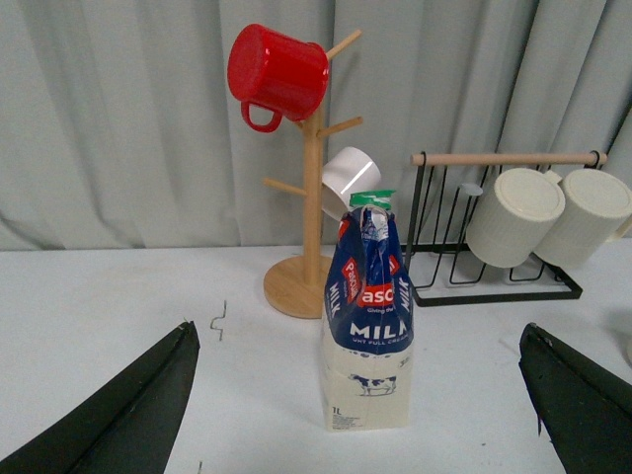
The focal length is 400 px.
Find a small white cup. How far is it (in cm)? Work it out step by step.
Position in the image: (512, 217)
Opposite edges: (481, 259), (545, 174)
Size in the image = √((545 − 481)² + (259 − 174)²) = 106 px
Physical size ≈ 11.9 cm
Depth = focal length × physical size / size in the image = 400 × 11.9 / 106 = 44.9 cm
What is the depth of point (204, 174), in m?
0.523
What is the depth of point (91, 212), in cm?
54.7
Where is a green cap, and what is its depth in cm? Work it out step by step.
Position in the image: (367, 197)
Opposite edges: (350, 199), (390, 199)
Size in the image = 390 − 350 = 40 px
Physical size ≈ 2.9 cm
Depth = focal length × physical size / size in the image = 400 × 2.9 / 40 = 29.0 cm
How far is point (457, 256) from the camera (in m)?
0.543
